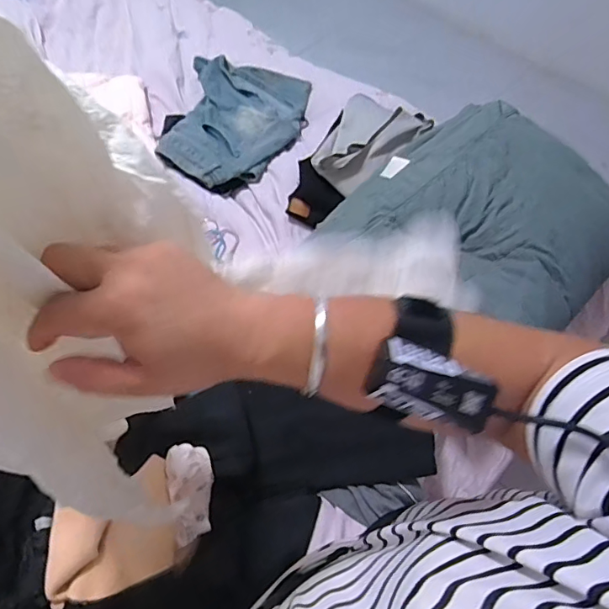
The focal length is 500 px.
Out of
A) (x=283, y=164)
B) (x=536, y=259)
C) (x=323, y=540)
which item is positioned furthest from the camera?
(x=283, y=164)

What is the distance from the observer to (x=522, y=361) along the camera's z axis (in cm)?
29.2

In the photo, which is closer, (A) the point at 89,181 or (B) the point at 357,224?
(A) the point at 89,181

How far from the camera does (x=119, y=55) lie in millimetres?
1301

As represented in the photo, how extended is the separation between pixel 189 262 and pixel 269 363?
0.073 metres

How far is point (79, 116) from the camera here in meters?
0.275

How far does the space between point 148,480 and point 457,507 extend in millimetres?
485

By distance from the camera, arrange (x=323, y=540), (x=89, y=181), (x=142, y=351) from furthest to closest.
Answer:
(x=323, y=540)
(x=89, y=181)
(x=142, y=351)

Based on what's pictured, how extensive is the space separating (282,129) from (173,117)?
0.243m

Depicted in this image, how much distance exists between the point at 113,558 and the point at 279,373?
47.9 centimetres

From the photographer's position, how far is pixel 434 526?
0.285 m

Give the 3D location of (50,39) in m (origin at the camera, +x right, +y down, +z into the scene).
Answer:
(-0.597, -0.620, 1.286)

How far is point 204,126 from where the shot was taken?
1121mm

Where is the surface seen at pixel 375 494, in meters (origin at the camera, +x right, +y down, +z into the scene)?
(0.109, 0.290, 0.728)

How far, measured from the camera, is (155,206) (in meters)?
0.320

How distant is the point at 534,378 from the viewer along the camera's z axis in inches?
11.14

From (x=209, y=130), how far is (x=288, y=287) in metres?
0.842

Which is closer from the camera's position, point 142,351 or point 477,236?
point 142,351

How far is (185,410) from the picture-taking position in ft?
2.195

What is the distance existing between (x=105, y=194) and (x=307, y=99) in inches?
40.26

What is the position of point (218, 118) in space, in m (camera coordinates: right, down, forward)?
(-0.186, -0.405, 1.153)

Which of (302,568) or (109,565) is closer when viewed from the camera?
(302,568)

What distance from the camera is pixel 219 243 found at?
1.004 metres
